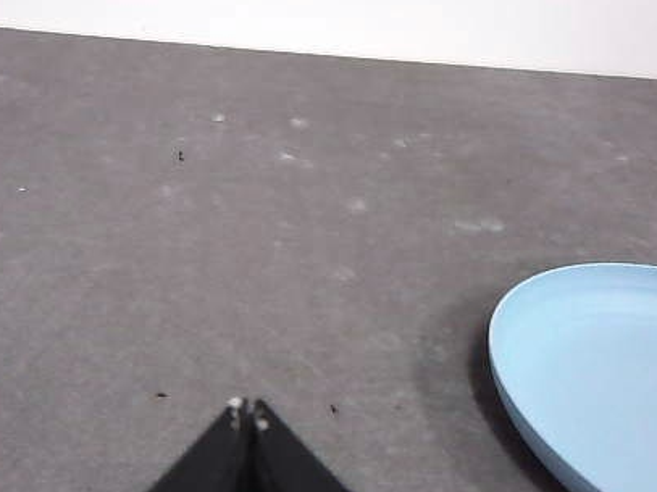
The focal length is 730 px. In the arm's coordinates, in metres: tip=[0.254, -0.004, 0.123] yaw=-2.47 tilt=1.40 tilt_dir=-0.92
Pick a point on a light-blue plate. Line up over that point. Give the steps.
Light-blue plate: pixel (620, 363)
Spot straight below the gripper: below the picture
Gap right in the picture ≈ 0.189 m
Gap up in the picture ≈ 0.180 m
Picture right, in the arm's axes = (cos(yaw), sin(yaw)) = (cos(-2.47), sin(-2.47)) = (-0.783, -0.622)
Picture up, in the arm's axes = (-sin(yaw), cos(yaw)) = (0.622, -0.783)
Move = gap right × picture right + gap up × picture up = 0.189 × (-0.783, -0.622) + 0.180 × (0.622, -0.783) = (-0.036, -0.258) m
Goal = tip + move = (0.254, -0.004) + (-0.036, -0.258) = (0.218, -0.262) m
Length of the move = √((-0.036)² + (-0.258)²) = 0.260 m
Lined up already (within 0.02 m)? 0.260 ≥ 0.02, so no
